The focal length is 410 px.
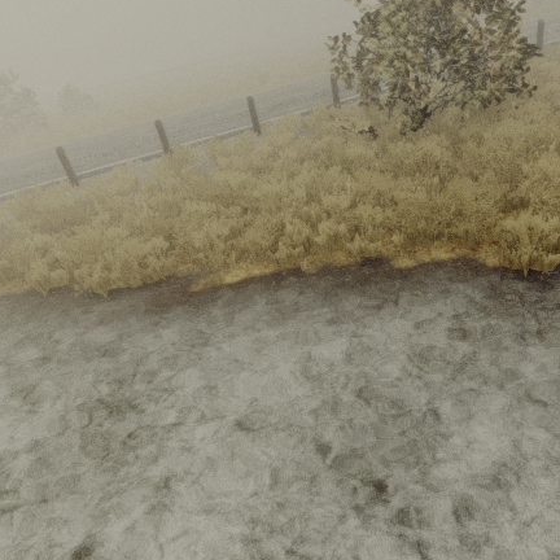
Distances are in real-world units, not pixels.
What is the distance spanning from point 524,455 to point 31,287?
695 cm

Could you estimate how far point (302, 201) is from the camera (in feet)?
21.5

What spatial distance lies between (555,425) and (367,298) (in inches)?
83.6

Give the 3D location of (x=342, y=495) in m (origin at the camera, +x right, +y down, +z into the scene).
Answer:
(0.45, 1.52, 3.02)

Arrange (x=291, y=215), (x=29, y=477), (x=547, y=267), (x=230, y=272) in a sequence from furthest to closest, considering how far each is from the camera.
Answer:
(x=291, y=215) → (x=230, y=272) → (x=547, y=267) → (x=29, y=477)

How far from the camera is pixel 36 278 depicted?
6325 millimetres

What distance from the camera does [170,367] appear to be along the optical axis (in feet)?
14.8

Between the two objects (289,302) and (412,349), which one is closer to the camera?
(412,349)

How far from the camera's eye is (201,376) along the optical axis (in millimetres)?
4283

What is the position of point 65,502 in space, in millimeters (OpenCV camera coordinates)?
(-1721, 1775, 3477)

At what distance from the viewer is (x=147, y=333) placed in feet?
16.7

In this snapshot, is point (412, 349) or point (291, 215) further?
point (291, 215)

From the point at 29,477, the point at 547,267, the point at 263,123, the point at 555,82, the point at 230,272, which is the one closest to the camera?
the point at 29,477

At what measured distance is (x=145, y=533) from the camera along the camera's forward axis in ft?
10.2

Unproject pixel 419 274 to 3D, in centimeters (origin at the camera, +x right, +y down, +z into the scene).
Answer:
(164, -8, 484)

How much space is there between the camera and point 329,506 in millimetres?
2982

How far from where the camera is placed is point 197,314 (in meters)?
5.16

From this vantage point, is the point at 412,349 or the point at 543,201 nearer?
the point at 412,349

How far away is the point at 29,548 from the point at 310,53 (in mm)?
32679

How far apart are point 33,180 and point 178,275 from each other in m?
8.50

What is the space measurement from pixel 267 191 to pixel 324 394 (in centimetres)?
404

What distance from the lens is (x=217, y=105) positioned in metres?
17.0

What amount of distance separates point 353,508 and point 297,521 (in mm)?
395
